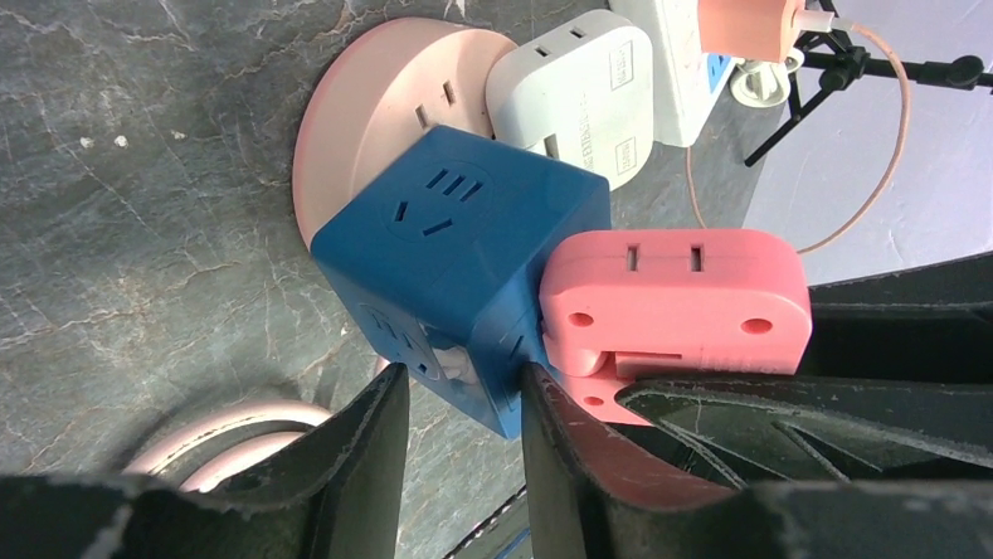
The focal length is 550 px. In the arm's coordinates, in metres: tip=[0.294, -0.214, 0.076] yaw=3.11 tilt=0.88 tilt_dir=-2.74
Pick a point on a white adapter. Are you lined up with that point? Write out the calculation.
White adapter: at (568, 87)
Going straight down, the gripper lands at: (461, 372)
Offset right in the picture ≈ 0.075 m
Offset up in the picture ≈ 0.061 m
Picture right, in the arm's axes = (cos(yaw), sin(yaw)) = (cos(3.11), sin(3.11)) = (-1.000, 0.032)
Picture up, in the arm's axes = (-sin(yaw), cos(yaw)) = (-0.032, -1.000)
Move = offset right × picture right + offset up × picture up = 0.075 × (-1.000, 0.032) + 0.061 × (-0.032, -1.000) = (-0.077, -0.059) m
Goal = tip + move = (0.294, -0.214) + (-0.077, -0.059) = (0.217, -0.273) m
Distance to move = √((-0.077)² + (-0.059)²) = 0.097 m
Lined up (within 0.02 m)? 0.097 ≥ 0.02, so no
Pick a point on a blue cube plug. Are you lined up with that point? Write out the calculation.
Blue cube plug: at (431, 251)
Going straight down, the gripper lands at: (461, 372)
Offset right in the picture ≈ -0.001 m
Offset up in the picture ≈ 0.035 m
Picture right, in the arm's axes = (cos(yaw), sin(yaw)) = (cos(3.11), sin(3.11)) = (-1.000, 0.032)
Picture up, in the arm's axes = (-sin(yaw), cos(yaw)) = (-0.032, -1.000)
Move = offset right × picture right + offset up × picture up = -0.001 × (-1.000, 0.032) + 0.035 × (-0.032, -1.000) = (0.000, -0.035) m
Goal = tip + move = (0.294, -0.214) + (0.000, -0.035) = (0.294, -0.249) m
Distance to move = √(0.000² + (-0.035)²) = 0.035 m
Lined up (within 0.02 m)? 0.035 ≥ 0.02, so no
